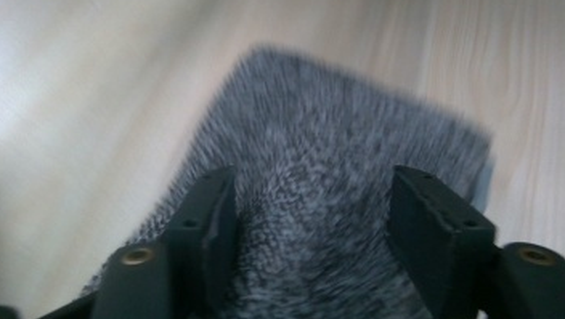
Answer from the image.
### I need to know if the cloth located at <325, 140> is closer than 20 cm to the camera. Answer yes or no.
yes

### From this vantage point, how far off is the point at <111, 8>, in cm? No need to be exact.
17 cm

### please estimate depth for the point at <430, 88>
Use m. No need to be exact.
0.17 m

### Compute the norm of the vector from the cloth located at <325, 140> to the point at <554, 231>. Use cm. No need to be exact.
10 cm

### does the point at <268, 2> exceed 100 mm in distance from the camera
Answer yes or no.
yes

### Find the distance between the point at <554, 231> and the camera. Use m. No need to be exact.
0.13 m

